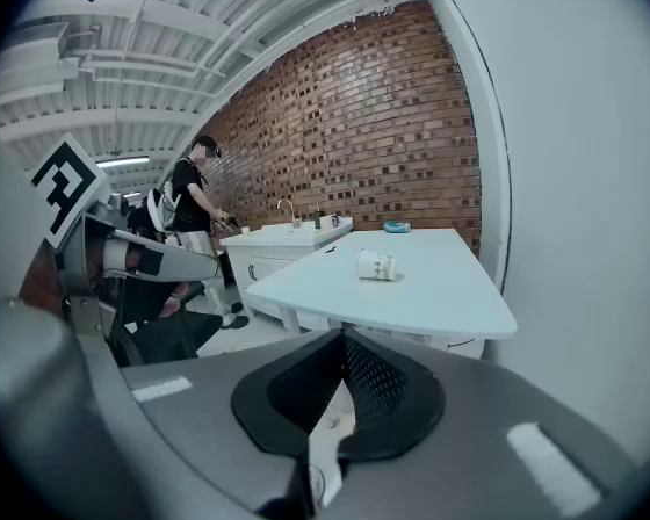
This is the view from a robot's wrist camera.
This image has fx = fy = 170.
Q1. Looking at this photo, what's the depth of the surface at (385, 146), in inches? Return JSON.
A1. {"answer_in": 36.5}

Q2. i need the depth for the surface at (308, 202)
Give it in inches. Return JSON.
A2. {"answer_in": 54.7}

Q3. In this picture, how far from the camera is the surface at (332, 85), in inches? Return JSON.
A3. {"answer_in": 36.9}

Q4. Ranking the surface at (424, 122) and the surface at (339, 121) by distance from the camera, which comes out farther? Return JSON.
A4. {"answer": "surface at (339, 121)"}

